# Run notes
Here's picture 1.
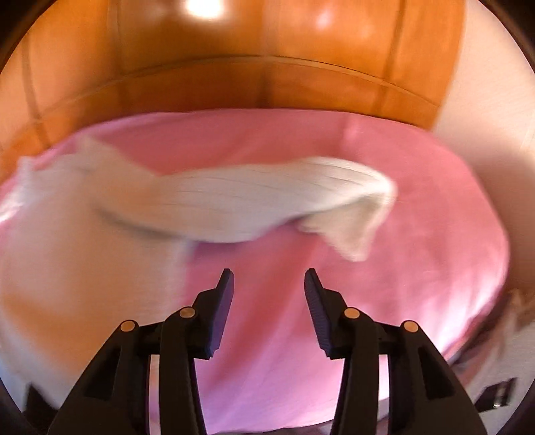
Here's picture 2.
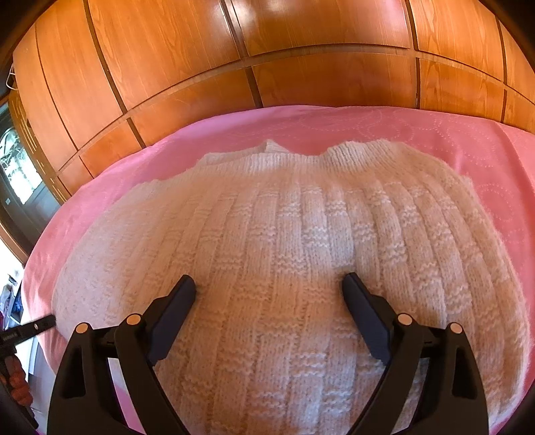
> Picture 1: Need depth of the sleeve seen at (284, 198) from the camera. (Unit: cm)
In camera coordinates, the sleeve seen at (284, 198) has a depth of 20.9 centimeters.
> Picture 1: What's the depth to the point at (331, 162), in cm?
The scene depth at the point at (331, 162) is 21.7 centimeters.
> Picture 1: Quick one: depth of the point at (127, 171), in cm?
The distance from the camera to the point at (127, 171) is 26.3 centimeters.
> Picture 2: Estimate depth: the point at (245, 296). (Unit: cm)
Seen from the camera, the point at (245, 296) lies at a depth of 10.7 centimeters.
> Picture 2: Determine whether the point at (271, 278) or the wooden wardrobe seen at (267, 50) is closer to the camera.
Of the point at (271, 278) and the wooden wardrobe seen at (267, 50), the shallower in depth is the point at (271, 278).
